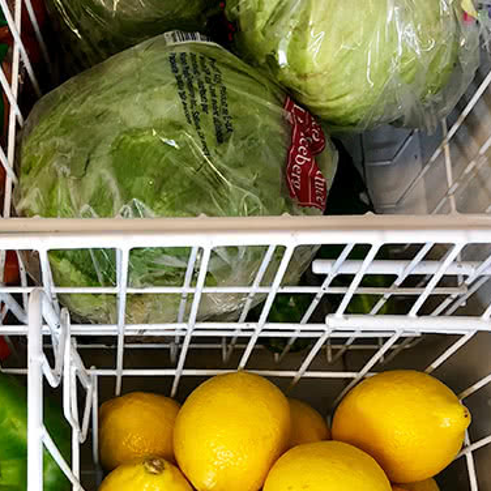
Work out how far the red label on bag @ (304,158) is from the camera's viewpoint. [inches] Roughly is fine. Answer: about 22 inches
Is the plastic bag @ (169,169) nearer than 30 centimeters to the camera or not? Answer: no
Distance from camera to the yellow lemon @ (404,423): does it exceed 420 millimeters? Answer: yes
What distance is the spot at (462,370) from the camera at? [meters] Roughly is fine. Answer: about 0.63 meters
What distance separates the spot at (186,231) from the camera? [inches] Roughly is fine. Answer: about 19 inches
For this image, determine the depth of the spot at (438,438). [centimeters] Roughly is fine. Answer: about 55 centimeters
